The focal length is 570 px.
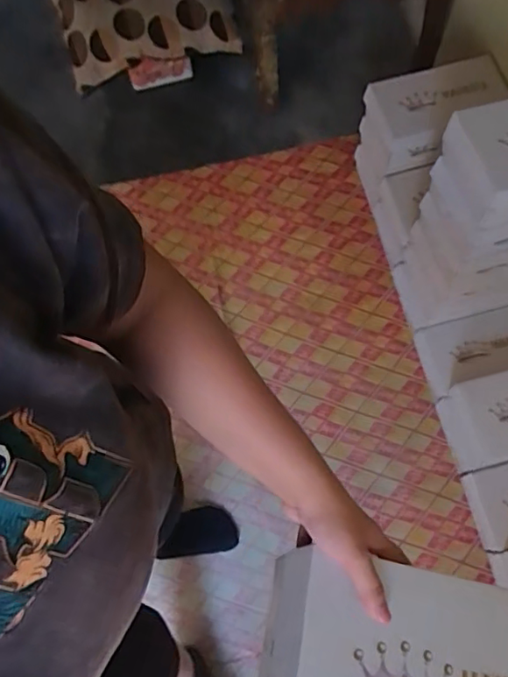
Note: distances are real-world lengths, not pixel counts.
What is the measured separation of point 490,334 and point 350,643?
980 millimetres

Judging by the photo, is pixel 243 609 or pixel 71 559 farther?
pixel 243 609

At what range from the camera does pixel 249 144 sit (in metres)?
1.611

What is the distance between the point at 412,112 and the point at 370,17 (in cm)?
39.4

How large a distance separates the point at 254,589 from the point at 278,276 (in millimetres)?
733

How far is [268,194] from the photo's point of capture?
152.4 centimetres

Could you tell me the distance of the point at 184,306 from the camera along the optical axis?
1.391ft

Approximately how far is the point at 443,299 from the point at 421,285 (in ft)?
0.263

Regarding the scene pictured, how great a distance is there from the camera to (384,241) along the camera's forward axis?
144.3 centimetres

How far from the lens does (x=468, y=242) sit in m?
0.984

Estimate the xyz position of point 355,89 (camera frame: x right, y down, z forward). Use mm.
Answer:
(281, -672, 1613)

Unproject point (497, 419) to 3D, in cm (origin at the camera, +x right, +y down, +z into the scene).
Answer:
(48.0, 16.1, 108.6)

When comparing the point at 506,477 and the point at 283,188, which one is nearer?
the point at 506,477

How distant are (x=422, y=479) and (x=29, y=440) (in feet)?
3.725

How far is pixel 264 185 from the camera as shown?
60.03 inches

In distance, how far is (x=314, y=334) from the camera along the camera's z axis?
137.1 centimetres

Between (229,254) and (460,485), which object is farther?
(229,254)

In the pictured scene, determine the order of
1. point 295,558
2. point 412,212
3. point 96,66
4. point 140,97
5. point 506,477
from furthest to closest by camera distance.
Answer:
point 140,97 > point 96,66 > point 412,212 > point 506,477 > point 295,558

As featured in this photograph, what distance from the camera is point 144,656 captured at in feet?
2.278

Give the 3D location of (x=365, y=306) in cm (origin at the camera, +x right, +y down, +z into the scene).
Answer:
(27.5, -7.7, 139.6)

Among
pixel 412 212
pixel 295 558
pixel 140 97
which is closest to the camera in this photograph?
pixel 295 558

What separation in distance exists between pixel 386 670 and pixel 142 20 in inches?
54.36

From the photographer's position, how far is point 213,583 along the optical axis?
1186 mm
